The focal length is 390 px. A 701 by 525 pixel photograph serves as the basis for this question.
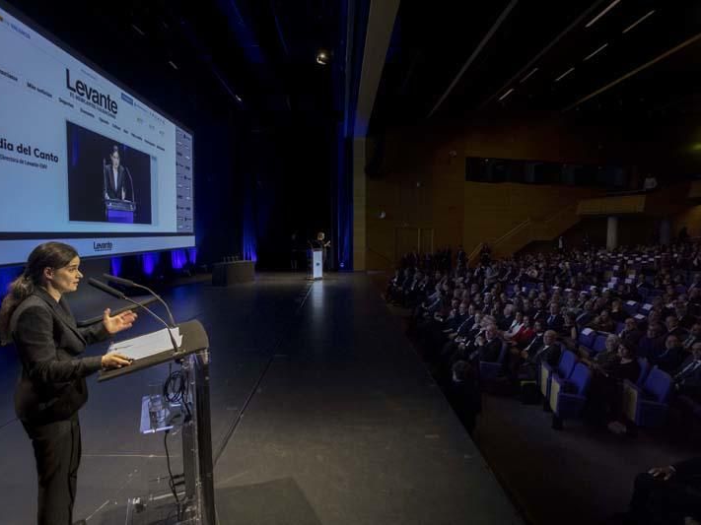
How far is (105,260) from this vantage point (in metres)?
6.12

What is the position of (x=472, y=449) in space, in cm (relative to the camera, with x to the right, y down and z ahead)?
(64, 98, 206)

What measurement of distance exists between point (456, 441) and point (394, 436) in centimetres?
34

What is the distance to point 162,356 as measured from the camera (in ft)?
3.77

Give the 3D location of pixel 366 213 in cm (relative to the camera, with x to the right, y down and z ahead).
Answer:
(56, -173, 1383)

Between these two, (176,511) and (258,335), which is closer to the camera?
(176,511)

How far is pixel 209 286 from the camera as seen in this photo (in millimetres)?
8512

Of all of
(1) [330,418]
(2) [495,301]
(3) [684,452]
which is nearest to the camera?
(1) [330,418]

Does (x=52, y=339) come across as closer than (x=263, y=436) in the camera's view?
Yes

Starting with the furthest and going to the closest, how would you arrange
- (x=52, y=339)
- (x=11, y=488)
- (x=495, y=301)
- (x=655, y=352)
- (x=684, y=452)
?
(x=495, y=301) > (x=655, y=352) > (x=684, y=452) > (x=11, y=488) > (x=52, y=339)

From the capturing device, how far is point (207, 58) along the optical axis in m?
7.95

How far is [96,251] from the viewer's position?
4.69 metres

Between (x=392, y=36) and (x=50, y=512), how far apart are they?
27.5 ft

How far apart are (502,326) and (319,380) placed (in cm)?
337

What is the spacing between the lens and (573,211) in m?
15.9

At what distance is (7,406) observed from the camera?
261 centimetres

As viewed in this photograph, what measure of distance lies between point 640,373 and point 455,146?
12044 millimetres

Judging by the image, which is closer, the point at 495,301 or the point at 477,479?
the point at 477,479

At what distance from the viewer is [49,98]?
3845mm

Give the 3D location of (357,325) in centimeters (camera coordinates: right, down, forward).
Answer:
(9, 79, 493)

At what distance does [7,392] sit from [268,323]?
260 centimetres

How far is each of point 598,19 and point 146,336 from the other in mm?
9620

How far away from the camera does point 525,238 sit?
15.2 meters
